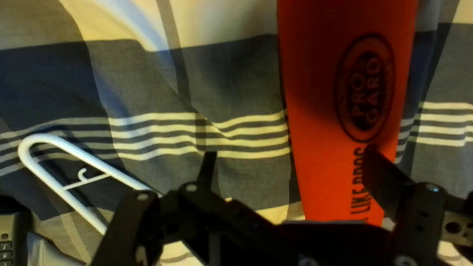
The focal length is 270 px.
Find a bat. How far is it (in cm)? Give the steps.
Location: (325, 122)
Edge pixels: (287, 113), (402, 113)
Span in pixels = 402 - 287 = 115 px
True span ~ 7.6 cm
Distance = focal length * true span / span in pixels = 270 * 7.6 / 115 = 17.8 cm
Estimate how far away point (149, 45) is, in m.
0.186
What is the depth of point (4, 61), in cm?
19.4
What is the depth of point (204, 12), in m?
0.181
